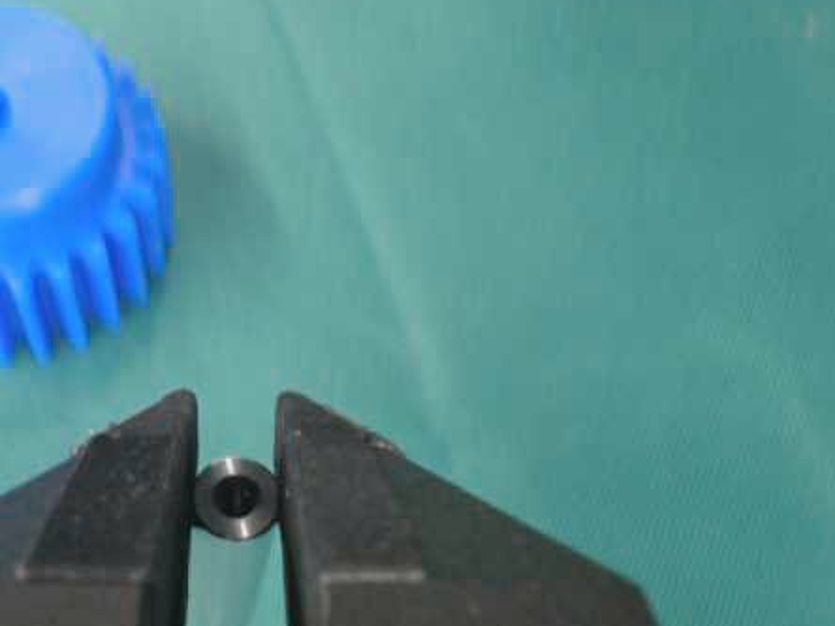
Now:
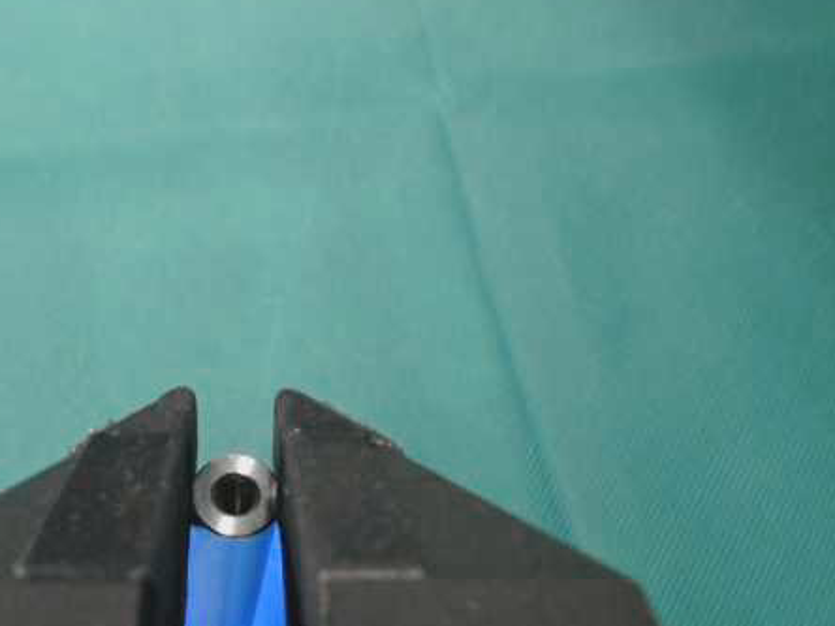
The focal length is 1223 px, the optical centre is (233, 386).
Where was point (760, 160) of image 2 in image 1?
out of view
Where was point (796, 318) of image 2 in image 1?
out of view
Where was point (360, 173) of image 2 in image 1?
out of view
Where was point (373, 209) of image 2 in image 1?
out of view
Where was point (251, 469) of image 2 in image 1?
moved
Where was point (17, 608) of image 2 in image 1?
on the gripper
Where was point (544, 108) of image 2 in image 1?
out of view
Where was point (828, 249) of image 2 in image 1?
out of view
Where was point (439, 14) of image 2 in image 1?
out of view
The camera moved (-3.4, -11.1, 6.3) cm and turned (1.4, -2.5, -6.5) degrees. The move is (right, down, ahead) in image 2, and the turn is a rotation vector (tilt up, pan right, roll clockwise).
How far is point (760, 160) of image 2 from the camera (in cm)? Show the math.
In image 1: out of view, so can't triangulate
Depth: about 32.9 cm
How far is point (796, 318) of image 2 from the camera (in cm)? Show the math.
In image 1: out of view, so can't triangulate
Depth: about 30.3 cm
